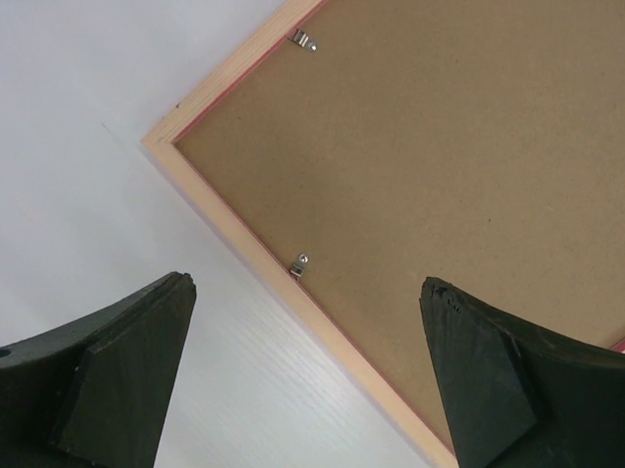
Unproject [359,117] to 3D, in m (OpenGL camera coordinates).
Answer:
(0.030, 0.076, -0.254)

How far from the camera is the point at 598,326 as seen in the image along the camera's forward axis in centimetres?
26.5

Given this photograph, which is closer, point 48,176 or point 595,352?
point 595,352

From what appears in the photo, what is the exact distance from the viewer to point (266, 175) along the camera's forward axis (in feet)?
0.848

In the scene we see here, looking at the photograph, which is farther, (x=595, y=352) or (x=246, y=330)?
(x=246, y=330)

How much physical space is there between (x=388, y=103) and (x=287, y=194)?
8.8 cm

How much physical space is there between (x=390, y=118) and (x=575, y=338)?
0.649 ft

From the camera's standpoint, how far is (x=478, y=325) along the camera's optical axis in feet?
0.324

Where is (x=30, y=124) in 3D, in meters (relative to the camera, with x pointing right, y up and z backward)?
(-0.195, 0.075, -0.269)

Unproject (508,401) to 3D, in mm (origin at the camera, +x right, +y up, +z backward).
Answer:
(43, -37, -84)

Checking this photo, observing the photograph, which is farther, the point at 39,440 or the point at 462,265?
the point at 462,265

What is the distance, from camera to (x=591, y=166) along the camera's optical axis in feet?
0.835

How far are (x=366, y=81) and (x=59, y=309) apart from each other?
0.267 m

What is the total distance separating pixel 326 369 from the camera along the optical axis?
27.8cm

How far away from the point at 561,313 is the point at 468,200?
103 millimetres

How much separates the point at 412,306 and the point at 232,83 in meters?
0.187

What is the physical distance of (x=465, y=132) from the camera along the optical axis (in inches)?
9.99

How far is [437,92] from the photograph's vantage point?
25.2 cm

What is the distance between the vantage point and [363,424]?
28.3 cm

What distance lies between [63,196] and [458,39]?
28.6 cm

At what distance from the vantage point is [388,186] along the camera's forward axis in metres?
0.258
